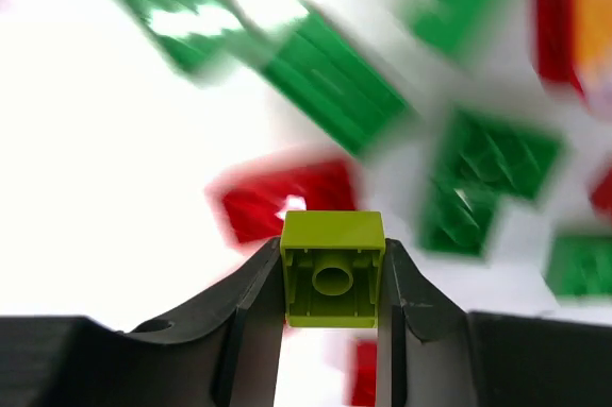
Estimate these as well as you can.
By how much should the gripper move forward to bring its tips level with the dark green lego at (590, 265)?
26 millimeters along the approach axis.
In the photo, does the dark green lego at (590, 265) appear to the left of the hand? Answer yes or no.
No
